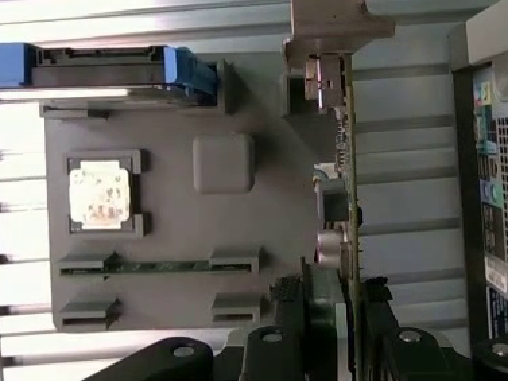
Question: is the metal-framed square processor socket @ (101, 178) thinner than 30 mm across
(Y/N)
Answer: N.

